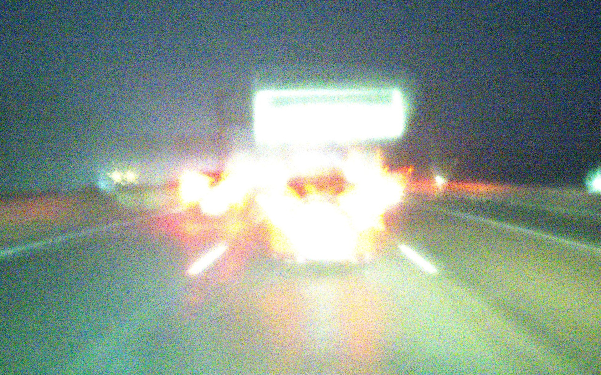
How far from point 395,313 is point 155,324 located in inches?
109

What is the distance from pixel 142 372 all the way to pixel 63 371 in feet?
2.05

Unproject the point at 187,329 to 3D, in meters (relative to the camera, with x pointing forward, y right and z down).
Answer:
(10.41, -1.07, 1.41)

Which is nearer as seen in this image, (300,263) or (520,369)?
(520,369)

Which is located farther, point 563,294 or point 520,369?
point 563,294

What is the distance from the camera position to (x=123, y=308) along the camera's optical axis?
1193 cm

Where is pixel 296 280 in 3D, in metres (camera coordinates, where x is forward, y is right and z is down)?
(14.85, -0.03, 1.34)

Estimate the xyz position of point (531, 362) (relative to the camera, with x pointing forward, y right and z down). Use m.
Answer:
(8.72, 1.89, 1.45)

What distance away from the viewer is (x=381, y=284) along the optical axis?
48.6 feet

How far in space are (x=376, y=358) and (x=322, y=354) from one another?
52 cm

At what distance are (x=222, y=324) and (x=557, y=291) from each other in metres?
4.97

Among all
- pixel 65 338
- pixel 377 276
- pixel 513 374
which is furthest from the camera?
pixel 377 276

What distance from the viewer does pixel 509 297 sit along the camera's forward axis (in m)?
13.2

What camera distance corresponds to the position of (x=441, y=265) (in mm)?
17562

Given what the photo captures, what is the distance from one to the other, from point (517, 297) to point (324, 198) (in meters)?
3.18

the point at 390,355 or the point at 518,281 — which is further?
the point at 518,281

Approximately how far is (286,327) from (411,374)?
284 centimetres

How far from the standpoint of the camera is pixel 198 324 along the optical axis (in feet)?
35.7

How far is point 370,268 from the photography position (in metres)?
14.9

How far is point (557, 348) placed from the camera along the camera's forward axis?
9.67 meters

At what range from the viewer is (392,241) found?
1503cm

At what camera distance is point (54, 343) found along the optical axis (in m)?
9.56

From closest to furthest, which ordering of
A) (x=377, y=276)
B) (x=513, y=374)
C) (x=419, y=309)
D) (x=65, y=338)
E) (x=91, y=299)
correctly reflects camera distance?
(x=513, y=374) < (x=65, y=338) < (x=419, y=309) < (x=91, y=299) < (x=377, y=276)
